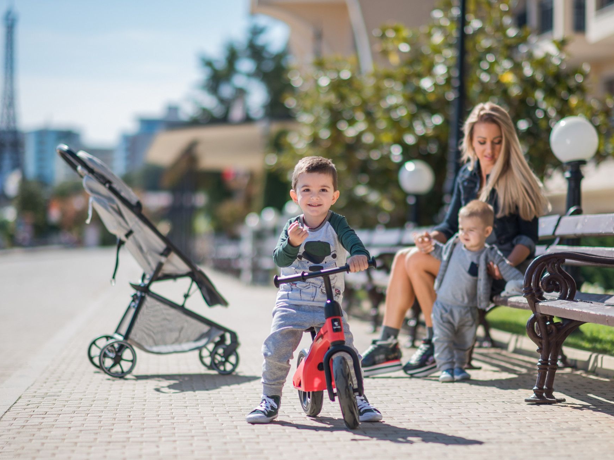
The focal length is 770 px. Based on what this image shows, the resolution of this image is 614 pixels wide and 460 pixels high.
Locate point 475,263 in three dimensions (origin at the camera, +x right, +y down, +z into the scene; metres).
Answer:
(1.15, 0.23, 5.21)

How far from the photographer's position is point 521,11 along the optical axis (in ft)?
78.0

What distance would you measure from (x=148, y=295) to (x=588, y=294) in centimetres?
314

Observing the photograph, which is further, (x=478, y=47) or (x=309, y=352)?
(x=478, y=47)

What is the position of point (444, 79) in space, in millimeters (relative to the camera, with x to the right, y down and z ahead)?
(2296, -2532, 12823)

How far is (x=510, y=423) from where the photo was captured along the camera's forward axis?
3.90 m

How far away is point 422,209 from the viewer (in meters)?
15.4

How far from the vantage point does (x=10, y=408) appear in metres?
4.43

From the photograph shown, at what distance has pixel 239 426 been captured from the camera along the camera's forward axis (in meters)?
3.90

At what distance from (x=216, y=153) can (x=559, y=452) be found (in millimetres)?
33836

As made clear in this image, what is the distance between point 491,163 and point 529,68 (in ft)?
24.7

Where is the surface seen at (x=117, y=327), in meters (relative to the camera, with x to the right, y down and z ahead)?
(-1.44, 0.75, 5.84)

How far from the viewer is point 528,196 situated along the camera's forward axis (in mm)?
5442

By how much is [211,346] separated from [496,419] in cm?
368

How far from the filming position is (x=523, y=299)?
15.5 ft

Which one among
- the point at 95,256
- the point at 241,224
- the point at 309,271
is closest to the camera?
the point at 309,271

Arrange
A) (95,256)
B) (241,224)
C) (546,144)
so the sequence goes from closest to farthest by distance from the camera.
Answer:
(546,144)
(241,224)
(95,256)

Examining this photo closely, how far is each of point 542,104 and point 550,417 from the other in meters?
9.67

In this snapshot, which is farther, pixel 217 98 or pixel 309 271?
pixel 217 98

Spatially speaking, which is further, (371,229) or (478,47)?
(371,229)

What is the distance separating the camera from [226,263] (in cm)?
3023

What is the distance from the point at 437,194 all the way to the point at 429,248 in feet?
32.9

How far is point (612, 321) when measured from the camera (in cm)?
355
